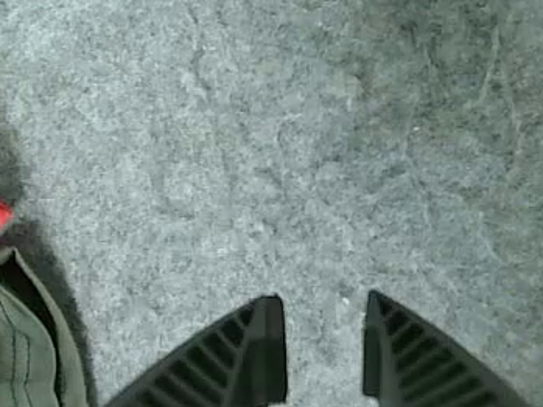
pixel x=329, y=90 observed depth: 0.244 m
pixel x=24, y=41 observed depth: 0.269 m
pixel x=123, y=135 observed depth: 0.262 m
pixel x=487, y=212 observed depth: 0.234 m
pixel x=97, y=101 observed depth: 0.264 m
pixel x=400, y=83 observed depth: 0.239 m
